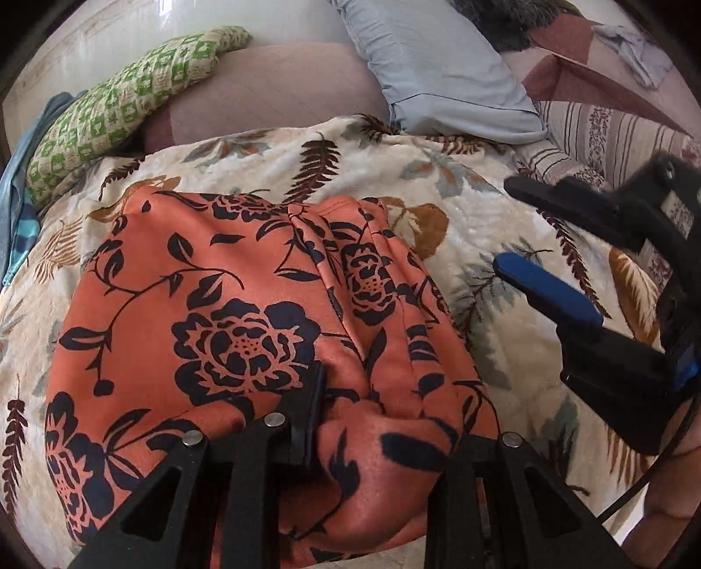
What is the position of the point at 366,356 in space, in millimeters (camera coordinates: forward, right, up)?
(118, 8, -24)

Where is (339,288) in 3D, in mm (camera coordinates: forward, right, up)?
(139, -5, 7)

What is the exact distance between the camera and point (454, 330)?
0.453ft

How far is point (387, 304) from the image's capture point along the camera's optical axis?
0.14 metres

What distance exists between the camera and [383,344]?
0.389 feet

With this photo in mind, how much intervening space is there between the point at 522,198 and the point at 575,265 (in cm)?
28.6

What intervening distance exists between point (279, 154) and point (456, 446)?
0.39 meters

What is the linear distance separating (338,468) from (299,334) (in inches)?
2.86

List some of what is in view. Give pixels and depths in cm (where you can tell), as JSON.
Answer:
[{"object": "green checked pillow", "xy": [118, 110]}, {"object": "grey-blue pillow", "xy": [438, 75]}, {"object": "leaf-patterned blanket", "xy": [473, 175], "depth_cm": 33.2}]

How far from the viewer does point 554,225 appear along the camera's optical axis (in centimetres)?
31.1

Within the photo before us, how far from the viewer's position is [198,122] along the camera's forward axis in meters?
0.38

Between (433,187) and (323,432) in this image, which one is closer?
(323,432)

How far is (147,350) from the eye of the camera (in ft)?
0.33

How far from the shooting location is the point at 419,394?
0.281 feet

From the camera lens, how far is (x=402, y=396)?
87mm

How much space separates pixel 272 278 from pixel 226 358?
0.05 m

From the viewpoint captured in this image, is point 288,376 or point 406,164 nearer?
point 288,376
